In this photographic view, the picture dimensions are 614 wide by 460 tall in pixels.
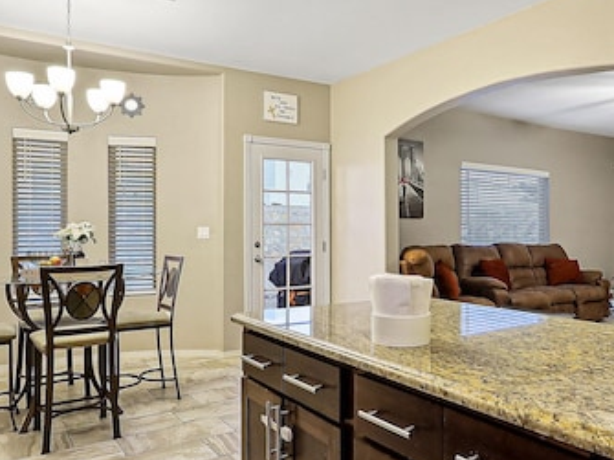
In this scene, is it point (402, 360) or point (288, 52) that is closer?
point (402, 360)

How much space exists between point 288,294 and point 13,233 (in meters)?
2.49

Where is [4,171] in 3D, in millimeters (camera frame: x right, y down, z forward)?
(-2536, -501, 5104)

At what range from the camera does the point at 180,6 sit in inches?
160

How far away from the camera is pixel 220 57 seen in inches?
206

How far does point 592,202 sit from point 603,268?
109 centimetres

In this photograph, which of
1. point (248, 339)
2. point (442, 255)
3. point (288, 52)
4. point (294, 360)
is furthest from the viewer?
point (442, 255)

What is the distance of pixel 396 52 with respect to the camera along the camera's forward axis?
4868 millimetres

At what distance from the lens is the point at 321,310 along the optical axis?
6.93 feet

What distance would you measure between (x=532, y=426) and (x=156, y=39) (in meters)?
4.59

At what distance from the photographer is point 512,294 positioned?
601 centimetres

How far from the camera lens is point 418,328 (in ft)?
4.77

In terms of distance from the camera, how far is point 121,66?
211 inches

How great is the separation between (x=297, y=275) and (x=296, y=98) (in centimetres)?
184

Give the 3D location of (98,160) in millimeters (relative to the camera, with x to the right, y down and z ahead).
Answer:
(-1883, -641, 5405)

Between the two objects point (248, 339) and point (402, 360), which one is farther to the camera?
point (248, 339)

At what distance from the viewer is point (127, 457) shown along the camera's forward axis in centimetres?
320

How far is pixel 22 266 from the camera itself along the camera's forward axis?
4.36 meters

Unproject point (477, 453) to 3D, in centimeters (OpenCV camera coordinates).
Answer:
(33, 44, 106)

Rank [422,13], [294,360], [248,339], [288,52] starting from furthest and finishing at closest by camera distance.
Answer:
[288,52], [422,13], [248,339], [294,360]

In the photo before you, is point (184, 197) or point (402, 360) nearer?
point (402, 360)

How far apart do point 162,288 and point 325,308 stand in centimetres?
272

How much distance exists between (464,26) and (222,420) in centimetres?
332
